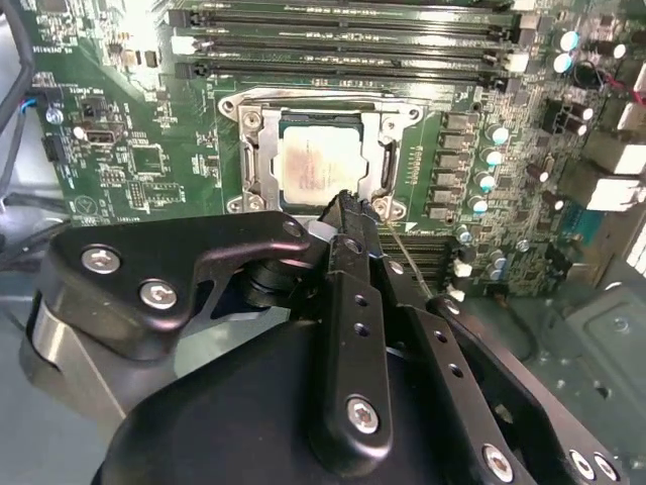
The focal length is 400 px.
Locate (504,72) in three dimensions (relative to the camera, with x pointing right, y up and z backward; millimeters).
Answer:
(85, 78, -185)

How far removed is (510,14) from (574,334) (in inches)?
6.39

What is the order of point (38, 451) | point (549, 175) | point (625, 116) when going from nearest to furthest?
1. point (38, 451)
2. point (625, 116)
3. point (549, 175)

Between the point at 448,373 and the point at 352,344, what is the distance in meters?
0.022

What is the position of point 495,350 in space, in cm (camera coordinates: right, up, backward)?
(4.6, -2.9, -10.6)

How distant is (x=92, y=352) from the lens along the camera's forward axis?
0.066 m

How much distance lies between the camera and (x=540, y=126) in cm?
20.9

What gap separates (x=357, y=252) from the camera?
121 mm

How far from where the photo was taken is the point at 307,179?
213mm

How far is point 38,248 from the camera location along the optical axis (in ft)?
0.822

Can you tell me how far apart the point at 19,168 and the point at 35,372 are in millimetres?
203

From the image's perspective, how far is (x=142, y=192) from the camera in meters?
0.223

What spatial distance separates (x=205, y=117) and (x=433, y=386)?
17.4cm

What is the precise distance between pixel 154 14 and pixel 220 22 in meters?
0.030

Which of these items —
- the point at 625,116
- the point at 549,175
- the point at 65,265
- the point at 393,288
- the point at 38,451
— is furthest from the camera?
the point at 549,175

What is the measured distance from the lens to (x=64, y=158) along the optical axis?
210mm

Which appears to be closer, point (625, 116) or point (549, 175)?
point (625, 116)

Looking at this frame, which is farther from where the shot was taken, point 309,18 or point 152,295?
point 309,18

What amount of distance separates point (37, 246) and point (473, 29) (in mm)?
275

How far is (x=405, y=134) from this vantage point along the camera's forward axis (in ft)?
0.688

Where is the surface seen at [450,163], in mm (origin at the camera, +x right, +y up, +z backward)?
(69, 41, -212)

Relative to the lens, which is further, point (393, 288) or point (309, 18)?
point (309, 18)

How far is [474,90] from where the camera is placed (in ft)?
0.653
